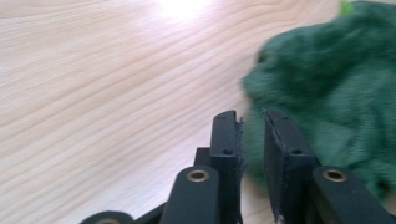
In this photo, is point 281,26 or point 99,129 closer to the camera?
point 99,129

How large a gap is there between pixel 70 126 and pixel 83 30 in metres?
0.089

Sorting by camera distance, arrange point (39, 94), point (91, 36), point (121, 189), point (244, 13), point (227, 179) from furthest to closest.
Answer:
1. point (244, 13)
2. point (91, 36)
3. point (39, 94)
4. point (121, 189)
5. point (227, 179)

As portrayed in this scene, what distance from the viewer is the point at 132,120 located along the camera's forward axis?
18.7 cm

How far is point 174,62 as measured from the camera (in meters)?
0.215

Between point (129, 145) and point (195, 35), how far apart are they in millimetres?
109

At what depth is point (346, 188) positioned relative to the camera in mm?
57

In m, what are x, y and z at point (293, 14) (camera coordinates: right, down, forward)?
(0.091, -0.094, 0.253)

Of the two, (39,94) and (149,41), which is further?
(149,41)

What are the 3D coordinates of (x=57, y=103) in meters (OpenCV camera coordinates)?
(-0.094, -0.005, 0.192)

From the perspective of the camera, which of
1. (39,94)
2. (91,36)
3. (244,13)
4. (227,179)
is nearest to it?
(227,179)

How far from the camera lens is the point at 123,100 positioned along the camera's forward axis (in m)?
0.195

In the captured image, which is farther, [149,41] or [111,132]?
[149,41]

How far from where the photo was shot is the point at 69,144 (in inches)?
6.97

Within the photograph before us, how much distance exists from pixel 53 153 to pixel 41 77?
0.205 ft

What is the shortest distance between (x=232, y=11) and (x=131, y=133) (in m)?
0.147

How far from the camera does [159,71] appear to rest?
0.688 ft

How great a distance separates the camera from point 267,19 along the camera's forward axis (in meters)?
0.247

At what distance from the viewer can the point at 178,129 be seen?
18.4 centimetres

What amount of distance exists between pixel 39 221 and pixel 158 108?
0.308ft

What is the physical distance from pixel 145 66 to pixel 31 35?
93mm

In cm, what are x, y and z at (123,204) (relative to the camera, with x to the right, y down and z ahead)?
(-4.2, 5.3, 15.8)

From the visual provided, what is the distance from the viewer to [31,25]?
23.0 centimetres
